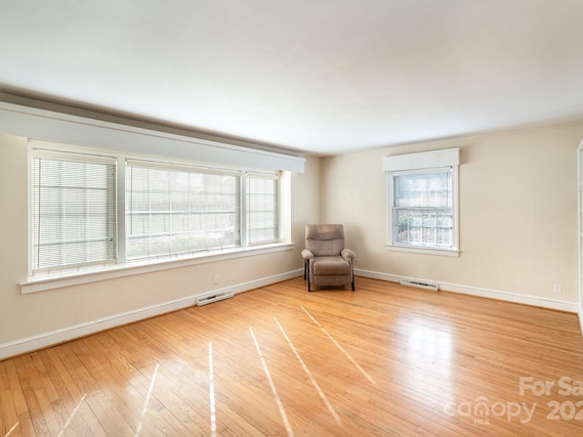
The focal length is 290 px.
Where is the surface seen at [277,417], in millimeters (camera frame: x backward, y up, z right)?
(-1837, -1259, -89)

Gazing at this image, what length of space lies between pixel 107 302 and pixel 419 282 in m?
4.33

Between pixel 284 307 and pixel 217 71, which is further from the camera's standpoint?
pixel 284 307

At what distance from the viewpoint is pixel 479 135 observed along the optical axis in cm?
410

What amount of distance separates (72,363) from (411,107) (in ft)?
13.0

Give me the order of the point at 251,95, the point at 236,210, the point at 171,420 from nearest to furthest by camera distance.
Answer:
the point at 171,420, the point at 251,95, the point at 236,210

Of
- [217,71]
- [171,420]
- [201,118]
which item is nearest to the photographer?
[171,420]

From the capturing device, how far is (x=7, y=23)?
1.62m

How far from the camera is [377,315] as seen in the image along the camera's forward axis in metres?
3.49

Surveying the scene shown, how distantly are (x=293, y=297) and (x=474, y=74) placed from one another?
338 centimetres

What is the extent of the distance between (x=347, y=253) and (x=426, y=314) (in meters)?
1.52

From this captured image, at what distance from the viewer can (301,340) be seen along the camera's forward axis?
9.52 ft

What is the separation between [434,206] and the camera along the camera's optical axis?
4587 millimetres

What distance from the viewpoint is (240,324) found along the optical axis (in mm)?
3297

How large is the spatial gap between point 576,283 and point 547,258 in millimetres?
391

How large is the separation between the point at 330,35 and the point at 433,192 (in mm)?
3618

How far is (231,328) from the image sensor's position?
3.22 m

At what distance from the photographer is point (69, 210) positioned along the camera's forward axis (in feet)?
10.1

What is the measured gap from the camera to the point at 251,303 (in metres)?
4.04

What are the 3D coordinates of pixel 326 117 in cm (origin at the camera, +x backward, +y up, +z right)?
(-328, 115, 40)

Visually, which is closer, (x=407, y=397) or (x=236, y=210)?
(x=407, y=397)

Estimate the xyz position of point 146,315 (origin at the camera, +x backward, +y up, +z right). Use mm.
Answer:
(-3498, -1164, -1735)
